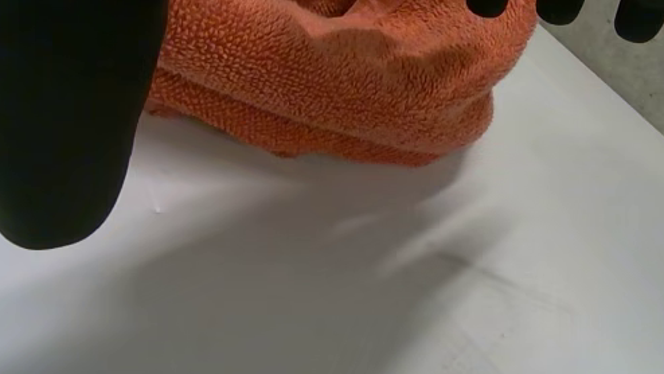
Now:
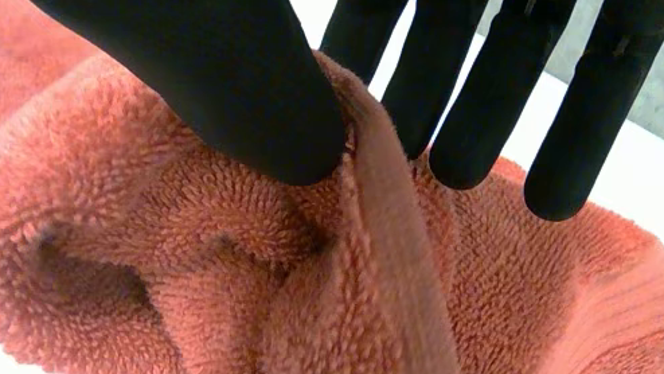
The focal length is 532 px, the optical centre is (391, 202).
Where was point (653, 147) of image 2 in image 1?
[642, 127]
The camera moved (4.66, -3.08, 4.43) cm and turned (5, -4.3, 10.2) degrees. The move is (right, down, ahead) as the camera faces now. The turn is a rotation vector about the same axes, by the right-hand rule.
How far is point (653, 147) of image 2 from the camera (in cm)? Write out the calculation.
Match in image 1: (642, 127)
Lens distortion: small
With the camera's turn undone = (642, 127) rotated by (-5, 4.3, -10.2) degrees = (675, 124)
Parallax in y = 124 − 147 = -23 px
Pixels from centre = 124 − 202 = -78 px
Depth = (focal length × move down − pixels from centre × move ahead) / parallax = (532 × (-3.08) − (-78) × 4.43) / (-23) = (-1638.56 − (-345.54)) / (-23) = -1293.02 / (-23) = 56.2 cm
